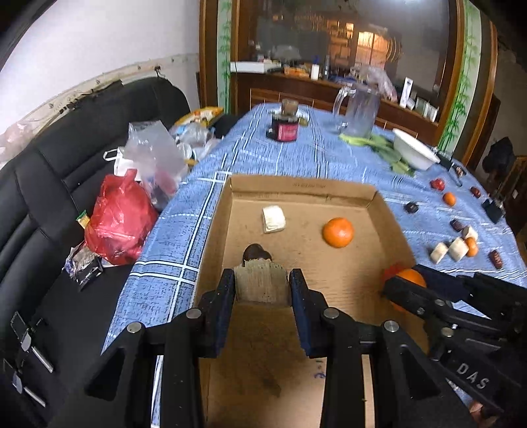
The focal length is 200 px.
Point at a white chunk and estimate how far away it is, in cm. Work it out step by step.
Location: (273, 214)
Endpoints: (273, 205), (275, 231)
Span in the image = √((275 − 273)² + (231 − 205)²) = 26 px
Real span ≈ 2.8 cm
Depth = focal length × real span / span in the image = 200 × 2.8 / 26 = 21.5 cm
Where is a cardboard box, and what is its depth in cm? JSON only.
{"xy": [262, 381], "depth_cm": 12.2}
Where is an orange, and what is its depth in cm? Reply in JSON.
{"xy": [337, 232], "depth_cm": 20.5}
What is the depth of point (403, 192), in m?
0.311
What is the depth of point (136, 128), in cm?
58.1
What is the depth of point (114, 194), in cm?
44.9
